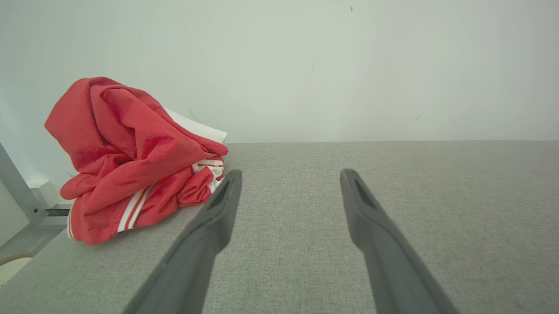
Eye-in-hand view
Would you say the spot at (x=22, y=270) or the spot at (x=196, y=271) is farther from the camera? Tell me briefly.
the spot at (x=22, y=270)
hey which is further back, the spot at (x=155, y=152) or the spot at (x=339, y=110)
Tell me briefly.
The farther one is the spot at (x=339, y=110).
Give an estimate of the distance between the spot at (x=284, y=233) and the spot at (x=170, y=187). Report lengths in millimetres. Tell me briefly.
Straight line: 141 mm.
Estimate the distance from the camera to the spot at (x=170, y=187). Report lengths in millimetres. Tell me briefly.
279 mm or so.
